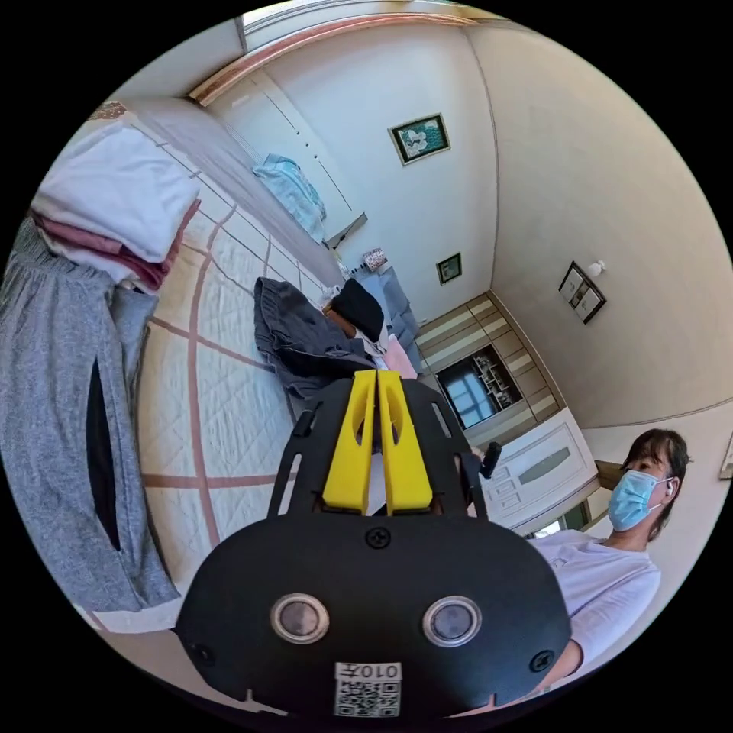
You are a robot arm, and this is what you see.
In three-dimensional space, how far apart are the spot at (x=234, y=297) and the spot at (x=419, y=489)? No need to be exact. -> 0.48 m
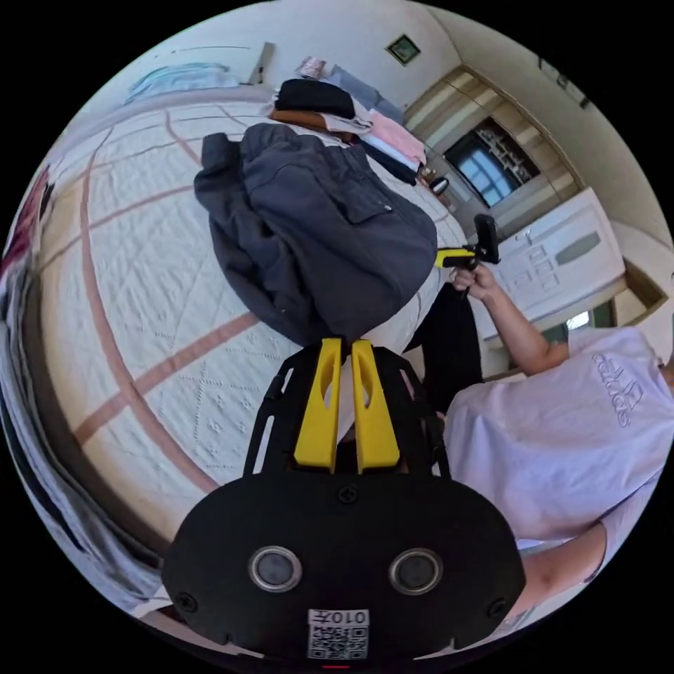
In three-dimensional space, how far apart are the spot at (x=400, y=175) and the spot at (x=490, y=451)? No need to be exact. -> 0.92 m
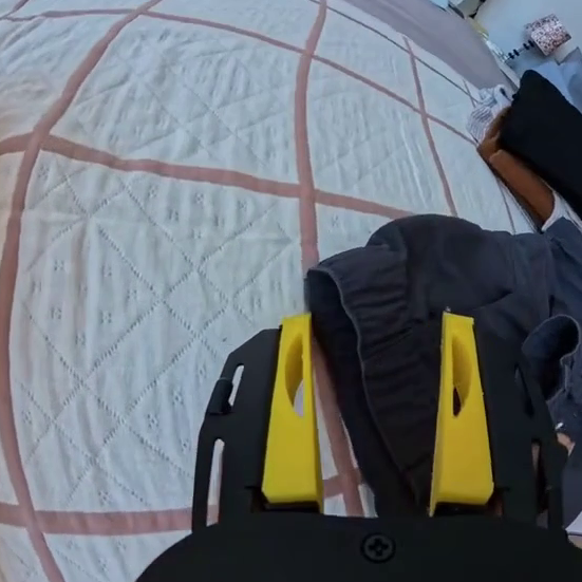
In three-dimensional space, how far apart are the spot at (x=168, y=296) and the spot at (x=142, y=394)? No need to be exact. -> 0.05 m
